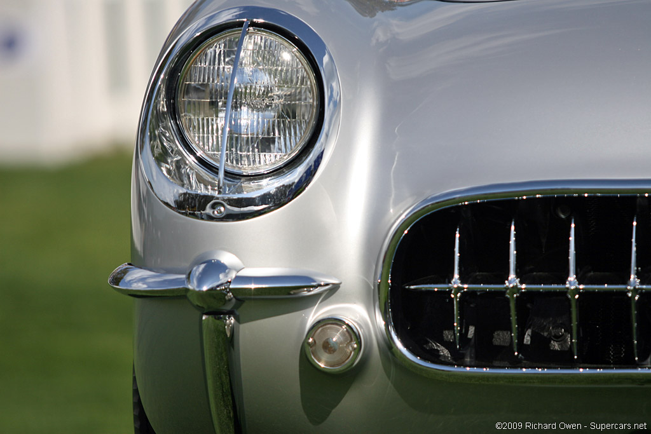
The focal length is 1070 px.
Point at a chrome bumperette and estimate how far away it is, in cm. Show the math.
Location: (220, 281)
Edges: (109, 281), (339, 283)
Span in pixels = √((339 - 109)² + (283 - 281)²) = 230 px
Real span ≈ 26.4 cm
Depth = focal length × real span / span in pixels = 1070 × 26.4 / 230 = 122.8 cm
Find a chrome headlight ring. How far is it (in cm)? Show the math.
Location: (205, 173)
Edges: (173, 208), (302, 23)
Span in pixels = √((302 - 173)² + (208 - 23)²) = 226 px
Real span ≈ 27.2 cm
Depth = focal length × real span / span in pixels = 1070 × 27.2 / 226 = 128.8 cm
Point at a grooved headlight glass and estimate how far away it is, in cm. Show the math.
Location: (253, 103)
Edges: (213, 37), (281, 164)
Span in pixels = √((281 - 213)² + (164 - 37)²) = 144 px
Real span ≈ 17.5 cm
Depth = focal length × real span / span in pixels = 1070 × 17.5 / 144 = 130.0 cm
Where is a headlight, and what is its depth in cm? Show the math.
Location: (238, 114)
Edges: (178, 210), (297, 19)
Span in pixels = √((297 - 178)² + (210 - 19)²) = 225 px
Real span ≈ 27.2 cm
Depth = focal length × real span / span in pixels = 1070 × 27.2 / 225 = 129.4 cm
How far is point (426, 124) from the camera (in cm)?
123.9
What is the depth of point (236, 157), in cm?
128.4
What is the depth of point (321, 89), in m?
1.28
